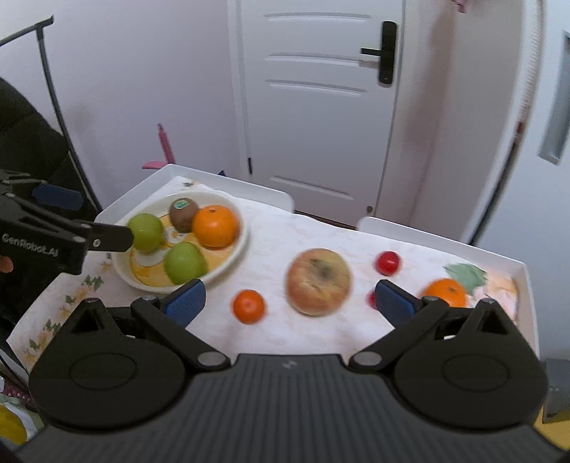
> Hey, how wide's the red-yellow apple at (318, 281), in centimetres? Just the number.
6.7
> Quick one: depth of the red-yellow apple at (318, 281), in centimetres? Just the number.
25.2
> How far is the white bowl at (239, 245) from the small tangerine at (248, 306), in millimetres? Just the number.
85
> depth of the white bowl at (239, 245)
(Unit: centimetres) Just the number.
32.2
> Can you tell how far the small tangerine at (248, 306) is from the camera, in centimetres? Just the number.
26.2
